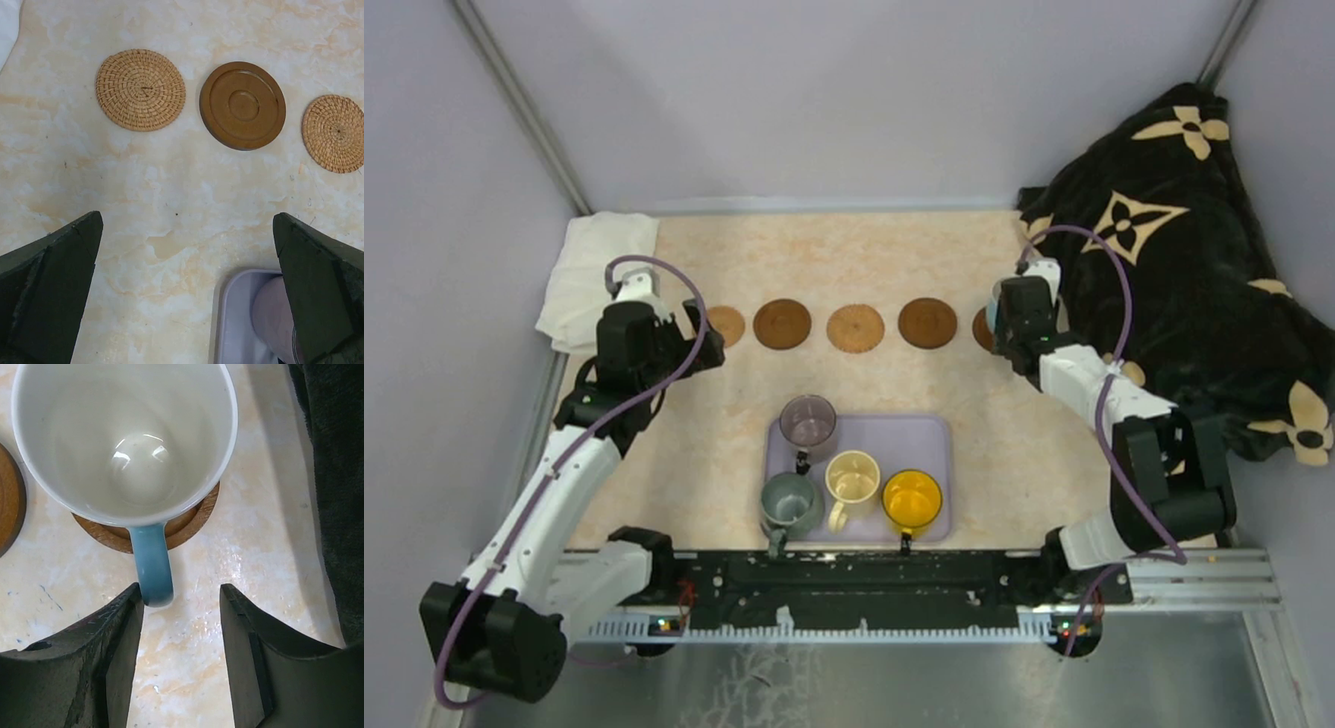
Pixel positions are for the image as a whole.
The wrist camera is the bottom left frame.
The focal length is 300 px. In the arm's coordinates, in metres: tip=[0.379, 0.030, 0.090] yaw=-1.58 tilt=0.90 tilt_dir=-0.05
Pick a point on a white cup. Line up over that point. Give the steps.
White cup: pixel (125, 432)
Where the gripper would land: (177, 578)
Error right in the image ≈ -0.035 m
Error up in the image ≈ 0.095 m
Image right, in the arm's axes = (cos(yaw), sin(yaw)) = (cos(-1.58), sin(-1.58)) = (-0.009, -1.000)
Image up, in the arm's axes = (-sin(yaw), cos(yaw)) = (1.000, -0.009)
Move = error right * image right + error up * image up = -0.035 * (-0.009, -1.000) + 0.095 * (1.000, -0.009) = (0.095, 0.034) m
New position = tip + move = (0.379, 0.030) + (0.095, 0.034) = (0.474, 0.064) m
Length of the move = sqrt(0.095^2 + 0.034^2) = 0.101 m
Lined up before the move (within 0.02 m)? 0.101 >= 0.02, so no
